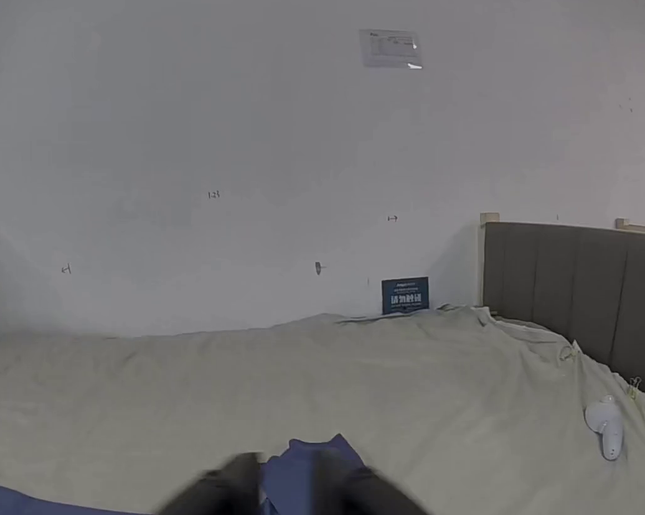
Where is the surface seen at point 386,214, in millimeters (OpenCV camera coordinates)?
(224, -152, 1221)

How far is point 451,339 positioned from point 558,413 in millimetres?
391

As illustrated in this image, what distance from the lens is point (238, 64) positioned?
3.688 ft

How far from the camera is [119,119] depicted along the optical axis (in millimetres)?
1105

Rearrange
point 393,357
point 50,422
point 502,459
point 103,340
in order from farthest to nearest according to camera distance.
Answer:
point 103,340
point 393,357
point 50,422
point 502,459

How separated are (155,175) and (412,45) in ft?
3.43

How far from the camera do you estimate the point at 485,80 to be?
3.934ft

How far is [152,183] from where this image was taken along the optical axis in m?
1.14

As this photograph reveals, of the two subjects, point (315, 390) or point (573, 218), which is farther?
point (573, 218)

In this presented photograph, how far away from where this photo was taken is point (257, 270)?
3.937 feet

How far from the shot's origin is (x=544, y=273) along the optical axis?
804 millimetres

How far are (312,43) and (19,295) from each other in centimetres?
153.9

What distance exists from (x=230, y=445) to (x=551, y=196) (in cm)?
145.5

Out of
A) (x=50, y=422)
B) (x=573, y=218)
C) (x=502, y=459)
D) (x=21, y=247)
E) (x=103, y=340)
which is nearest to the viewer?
(x=502, y=459)

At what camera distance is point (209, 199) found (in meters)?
1.17

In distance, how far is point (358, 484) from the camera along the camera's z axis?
0.258 feet

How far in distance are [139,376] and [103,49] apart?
1233 mm

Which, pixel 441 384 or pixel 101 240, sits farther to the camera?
pixel 101 240

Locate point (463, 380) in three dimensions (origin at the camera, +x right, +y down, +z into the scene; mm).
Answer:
(280, 233, 630)

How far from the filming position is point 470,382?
617mm

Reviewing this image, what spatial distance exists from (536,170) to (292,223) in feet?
3.27

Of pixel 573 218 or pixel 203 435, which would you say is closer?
pixel 203 435

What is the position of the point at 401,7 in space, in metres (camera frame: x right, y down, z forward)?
(0.317, -0.968, 1.140)
